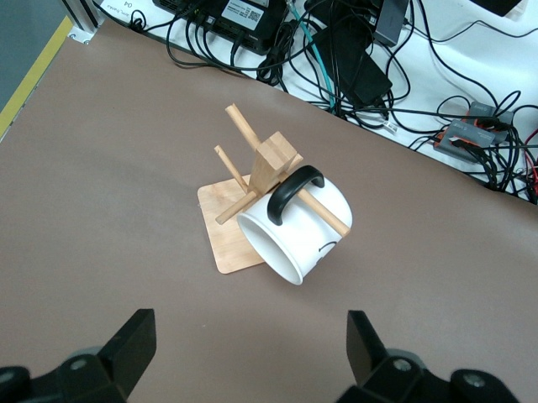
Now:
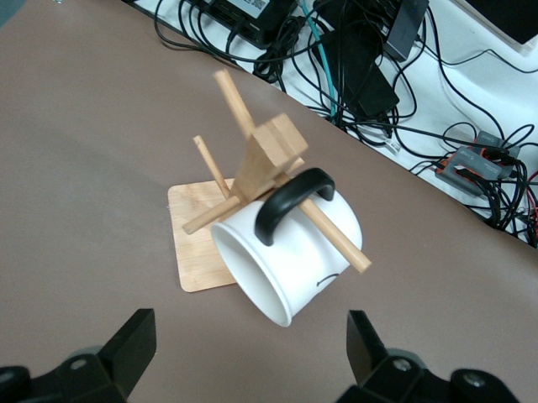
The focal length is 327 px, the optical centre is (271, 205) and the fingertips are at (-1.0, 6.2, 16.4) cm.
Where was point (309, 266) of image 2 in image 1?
[311, 237]
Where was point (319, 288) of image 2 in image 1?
[322, 253]
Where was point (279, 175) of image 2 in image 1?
[281, 174]
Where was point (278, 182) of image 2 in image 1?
[281, 179]
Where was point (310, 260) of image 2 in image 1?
[312, 233]
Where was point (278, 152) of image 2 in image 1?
[276, 159]
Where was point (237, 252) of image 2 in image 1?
[258, 233]
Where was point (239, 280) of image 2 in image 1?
[262, 254]
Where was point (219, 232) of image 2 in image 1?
[243, 220]
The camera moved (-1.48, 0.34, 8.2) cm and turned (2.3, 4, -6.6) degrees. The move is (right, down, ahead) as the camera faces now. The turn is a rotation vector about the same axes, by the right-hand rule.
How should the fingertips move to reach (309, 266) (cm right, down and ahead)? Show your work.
In image 1: (311, 237)
Lens distortion: small
Corrected for the turn = (311, 237) rotated by (-2.3, -4, 6.6) degrees = (283, 253)
Shift in x = 283 - 309 = -26 px
Pixels from centre = 283 - 271 = 12 px
Depth = (focal length * move right - pixels from centre * move ahead) / shift = (327 * (-1.48) - 12 * 8.2) / (-26) = (-483.96 - 98.4) / (-26) = -582.36 / (-26) = 22.4 cm
Right of the camera = (x - centre x) * depth / focal length = (309 - 271) * 22.4 / 327 = 2.6 cm
Down from the camera = (y - centre y) * depth / focal length = (266 - 205) * 22.4 / 327 = 4.2 cm
Offset = (right, down, depth) - fingertips = (2.6, 4.2, 22.4) - (-1.0, 6.2, 16.4) = (3.6, -2.0, 6.0) cm
Is that point where the fingertips would close? no
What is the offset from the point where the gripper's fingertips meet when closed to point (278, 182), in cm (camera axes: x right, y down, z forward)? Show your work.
In image 1: (281, 179)
Lens distortion: small
Corrected for the turn = (281, 179) rotated by (-2.3, -4, 6.6) degrees = (260, 192)
Shift in x = 260 - 278 = -18 px
Pixels from centre = 260 - 271 = -11 px
Depth = (focal length * move right - pixels from centre * move ahead) / shift = (327 * (-1.48) - (-11) * 8.2) / (-18) = (-483.96 - (-90.2)) / (-18) = -393.76 / (-18) = 21.9 cm
Right of the camera = (x - centre x) * depth / focal length = (278 - 271) * 21.9 / 327 = 0.5 cm
Down from the camera = (y - centre y) * depth / focal length = (182 - 205) * 21.9 / 327 = -1.5 cm
Offset = (right, down, depth) - fingertips = (0.5, -1.5, 21.9) - (-1.0, 6.2, 16.4) = (1.5, -7.7, 5.5) cm
Is that point where the fingertips would close? no
